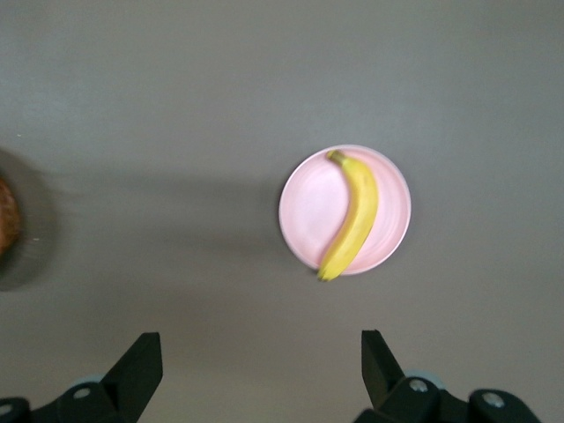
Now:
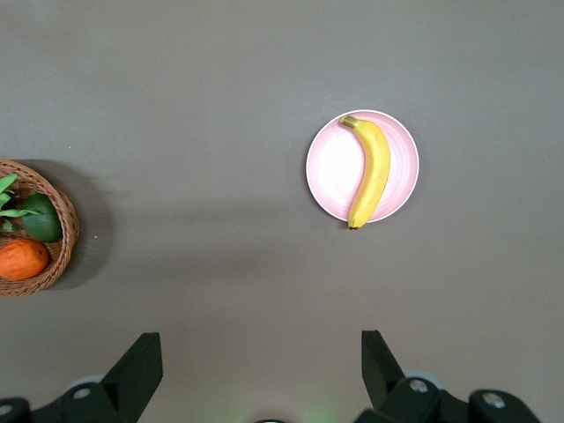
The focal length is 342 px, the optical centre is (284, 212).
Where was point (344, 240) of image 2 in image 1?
[313, 288]
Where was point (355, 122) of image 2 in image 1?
[344, 160]
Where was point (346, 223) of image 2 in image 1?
[316, 272]
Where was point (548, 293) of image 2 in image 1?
[533, 381]
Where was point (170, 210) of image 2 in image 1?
[123, 222]
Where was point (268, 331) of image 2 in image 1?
[214, 372]
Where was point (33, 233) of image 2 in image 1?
out of view
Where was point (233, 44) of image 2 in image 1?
[220, 48]
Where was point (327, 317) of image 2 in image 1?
[282, 368]
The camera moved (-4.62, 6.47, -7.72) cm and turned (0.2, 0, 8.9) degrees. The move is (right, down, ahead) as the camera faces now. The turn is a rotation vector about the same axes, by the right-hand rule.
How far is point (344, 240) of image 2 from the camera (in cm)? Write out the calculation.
Same point in image 1: (313, 288)
Lens distortion: small
With the camera's turn undone = (313, 288) rotated by (-0.2, 0, -8.9) degrees = (325, 284)
Parallax in y = 284 − 240 = 44 px
Pixels from centre = 284 − 212 = 72 px
Depth = (focal length × move down − pixels from centre × move ahead) ÷ parallax = (342 × 6.47 − 72 × (-7.72)) ÷ 44 = (2212.74 − (-555.84)) ÷ 44 = 2768.58 ÷ 44 = 62.9 cm
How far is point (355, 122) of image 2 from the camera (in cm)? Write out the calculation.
Same point in image 1: (344, 160)
Lens distortion: small
With the camera's turn undone = (344, 160) rotated by (-0.2, 0, -8.9) degrees = (335, 153)
Parallax in y = 153 − 122 = 31 px
Pixels from centre = 153 − 212 = -59 px
Depth = (focal length × move down − pixels from centre × move ahead) ÷ parallax = (342 × 6.47 − (-59) × (-7.72)) ÷ 31 = (2212.74 − 455.48) ÷ 31 = 1757.26 ÷ 31 = 56.7 cm
